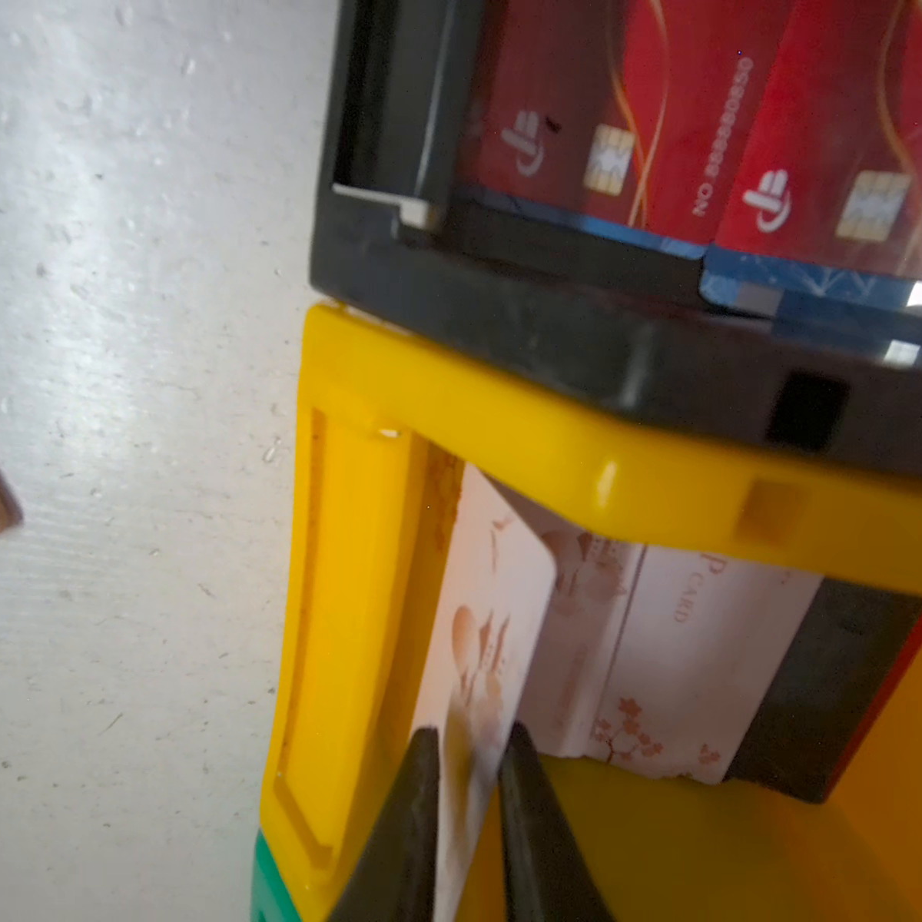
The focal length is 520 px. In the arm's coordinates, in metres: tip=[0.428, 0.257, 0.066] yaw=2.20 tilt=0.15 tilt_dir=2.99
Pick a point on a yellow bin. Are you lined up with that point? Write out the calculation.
Yellow bin: pixel (562, 479)
Going straight down, the gripper lands at: (458, 580)
Error right in the picture ≈ 0.005 m
Error up in the picture ≈ 0.061 m
Picture right, in the arm's axes = (cos(yaw), sin(yaw)) = (cos(2.20), sin(2.20)) = (-0.589, 0.808)
Picture up, in the arm's axes = (-sin(yaw), cos(yaw)) = (-0.808, -0.589)
Move = error right × picture right + error up × picture up = 0.005 × (-0.589, 0.808) + 0.061 × (-0.808, -0.589) = (-0.052, -0.032) m
New position = tip + move = (0.428, 0.257) + (-0.052, -0.032) = (0.376, 0.225) m
Length of the move = √((-0.052)² + (-0.032)²) = 0.061 m
Lined up (within 0.02 m)? 0.061 ≥ 0.02, so no
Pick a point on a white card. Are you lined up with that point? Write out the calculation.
White card: pixel (483, 632)
Going straight down, the gripper lands at: (458, 580)
Error right in the picture ≈ 0.000 m
Error up in the picture ≈ 0.027 m, ignoring height (the point only appears below the landing spot because of the viewpoint)
Picture right, in the arm's axes = (cos(yaw), sin(yaw)) = (cos(2.20), sin(2.20)) = (-0.589, 0.808)
Picture up, in the arm's axes = (-sin(yaw), cos(yaw)) = (-0.808, -0.589)
Move = error right × picture right + error up × picture up = 0.000 × (-0.589, 0.808) + 0.027 × (-0.808, -0.589) = (-0.022, -0.016) m
New position = tip + move = (0.428, 0.257) + (-0.022, -0.016) = (0.406, 0.241) m
Length of the move = √((-0.022)² + (-0.016)²) = 0.027 m
Lined up (within 0.02 m)? 0.027 ≥ 0.02, so no
